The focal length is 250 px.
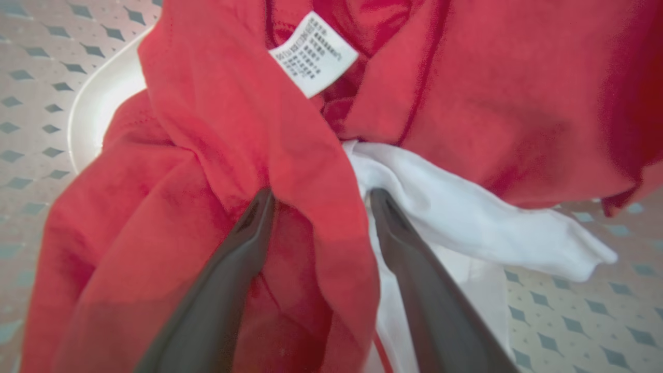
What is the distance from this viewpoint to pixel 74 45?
0.10m

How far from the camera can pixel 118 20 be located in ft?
0.34

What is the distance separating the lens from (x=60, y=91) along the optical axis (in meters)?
0.10

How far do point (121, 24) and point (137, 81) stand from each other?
1.20 inches

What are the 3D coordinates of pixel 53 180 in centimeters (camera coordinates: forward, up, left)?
(11.0, -0.1, 12.9)

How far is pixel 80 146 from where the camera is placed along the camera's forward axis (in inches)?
4.80

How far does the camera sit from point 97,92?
120mm

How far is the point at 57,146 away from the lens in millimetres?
112

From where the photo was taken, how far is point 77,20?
0.299 ft

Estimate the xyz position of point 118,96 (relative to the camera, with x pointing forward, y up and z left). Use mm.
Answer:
(128, 44, 113)

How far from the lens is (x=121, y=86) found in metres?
0.13

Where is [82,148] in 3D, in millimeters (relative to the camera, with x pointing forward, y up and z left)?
(123, 16, 128)

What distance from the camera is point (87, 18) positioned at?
93 mm
